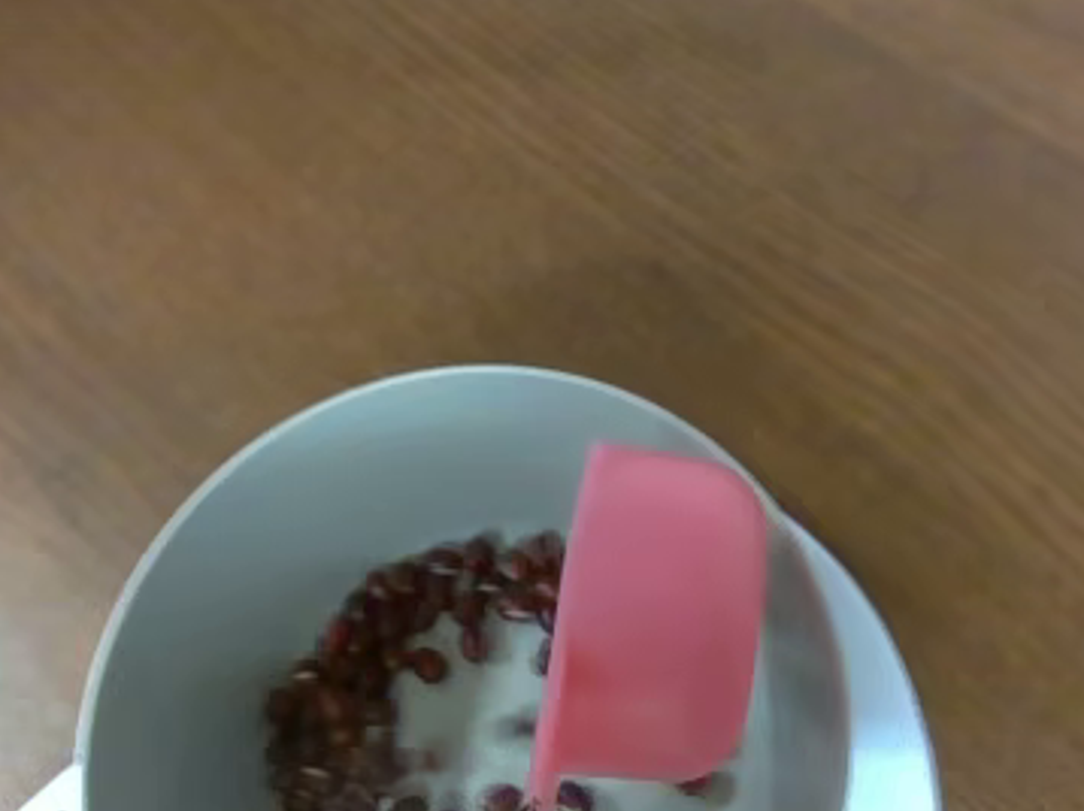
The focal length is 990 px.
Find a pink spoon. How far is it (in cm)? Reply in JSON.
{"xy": [658, 627], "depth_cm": 11.4}
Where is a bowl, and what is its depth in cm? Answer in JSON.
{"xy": [434, 455], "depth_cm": 18.6}
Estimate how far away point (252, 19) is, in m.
0.35
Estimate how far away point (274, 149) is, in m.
0.32
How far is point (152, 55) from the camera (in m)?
0.35
